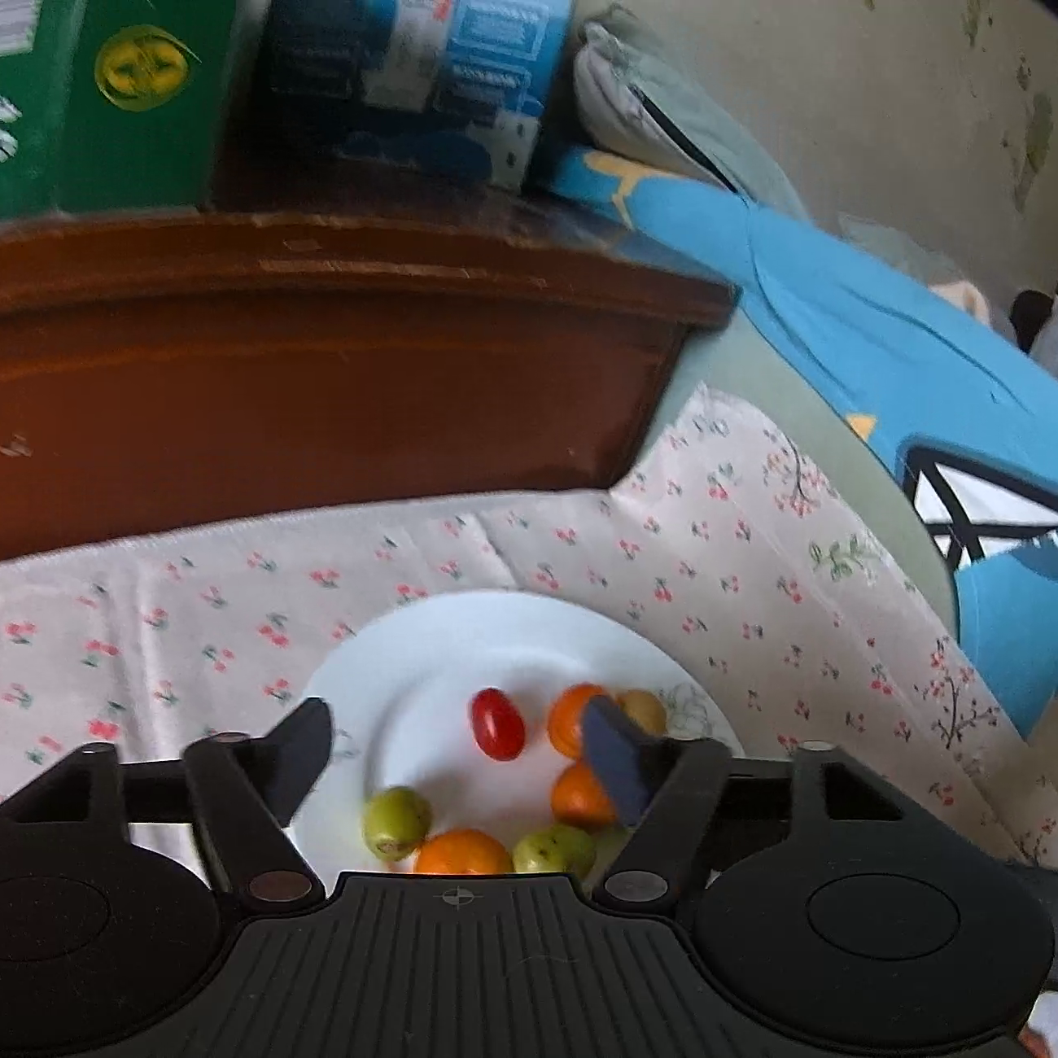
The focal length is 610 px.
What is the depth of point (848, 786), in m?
0.078
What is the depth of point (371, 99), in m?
0.361
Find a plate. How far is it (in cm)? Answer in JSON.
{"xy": [398, 688], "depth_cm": 25.1}
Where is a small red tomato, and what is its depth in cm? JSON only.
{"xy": [497, 721], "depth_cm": 23.8}
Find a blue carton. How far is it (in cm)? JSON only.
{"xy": [434, 86], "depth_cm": 35.5}
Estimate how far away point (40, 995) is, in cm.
3.6
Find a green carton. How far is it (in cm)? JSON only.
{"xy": [144, 115], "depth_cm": 14.4}
